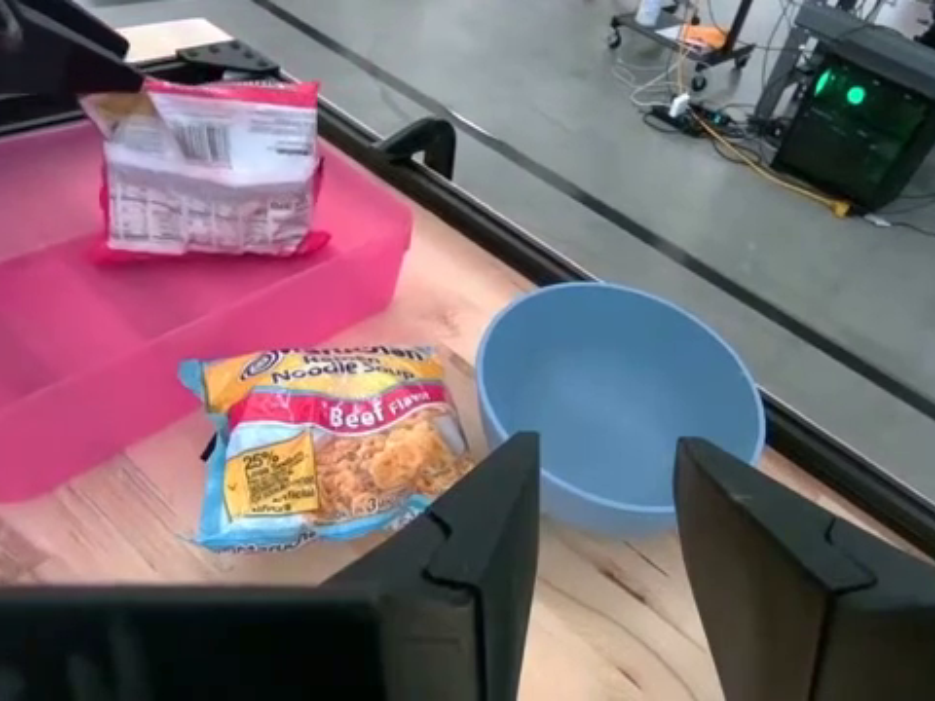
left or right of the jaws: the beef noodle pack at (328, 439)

left

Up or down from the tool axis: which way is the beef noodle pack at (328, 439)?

down

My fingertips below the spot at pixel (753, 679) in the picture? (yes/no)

no

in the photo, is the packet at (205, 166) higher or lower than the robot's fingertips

higher

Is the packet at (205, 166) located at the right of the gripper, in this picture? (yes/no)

no

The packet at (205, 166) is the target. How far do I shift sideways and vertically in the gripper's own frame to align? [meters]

left by 0.209 meters / up by 0.029 meters

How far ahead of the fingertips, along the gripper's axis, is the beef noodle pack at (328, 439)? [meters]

0.159 meters

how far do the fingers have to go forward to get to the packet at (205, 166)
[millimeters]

279 millimeters

